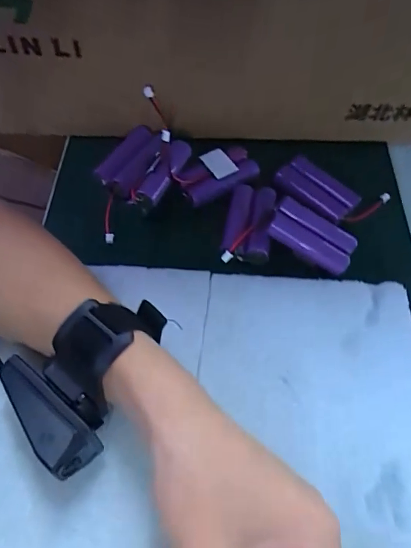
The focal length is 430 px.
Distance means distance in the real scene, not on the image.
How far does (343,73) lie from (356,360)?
328 millimetres

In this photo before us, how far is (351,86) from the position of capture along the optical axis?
0.502m

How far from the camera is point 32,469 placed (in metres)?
0.237

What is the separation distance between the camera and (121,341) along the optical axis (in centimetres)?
21.9

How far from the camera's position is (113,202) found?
0.366 m

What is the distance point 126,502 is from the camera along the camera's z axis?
23.4cm

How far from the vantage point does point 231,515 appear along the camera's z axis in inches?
6.89

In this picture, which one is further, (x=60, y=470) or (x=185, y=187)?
(x=185, y=187)

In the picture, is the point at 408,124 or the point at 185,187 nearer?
the point at 185,187

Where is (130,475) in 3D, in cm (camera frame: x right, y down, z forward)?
(-4.3, 11.5, 24.1)

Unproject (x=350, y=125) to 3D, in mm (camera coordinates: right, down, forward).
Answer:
(131, -134, 397)

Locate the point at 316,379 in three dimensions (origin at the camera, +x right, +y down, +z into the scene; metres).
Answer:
(0.072, 0.068, 0.276)

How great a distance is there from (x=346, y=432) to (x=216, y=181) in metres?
0.212

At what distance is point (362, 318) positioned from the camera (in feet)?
1.002

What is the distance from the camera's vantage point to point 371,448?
0.256 metres

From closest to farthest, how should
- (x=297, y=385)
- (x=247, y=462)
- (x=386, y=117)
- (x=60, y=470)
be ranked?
(x=247, y=462) < (x=60, y=470) < (x=297, y=385) < (x=386, y=117)

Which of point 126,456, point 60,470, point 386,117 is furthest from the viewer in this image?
point 386,117

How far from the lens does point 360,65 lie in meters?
0.461

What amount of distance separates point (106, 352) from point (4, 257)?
0.097 meters

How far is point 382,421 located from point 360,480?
4.0 cm

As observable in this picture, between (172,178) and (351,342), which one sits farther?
(172,178)

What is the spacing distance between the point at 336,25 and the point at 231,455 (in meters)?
0.358

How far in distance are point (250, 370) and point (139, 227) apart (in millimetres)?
177
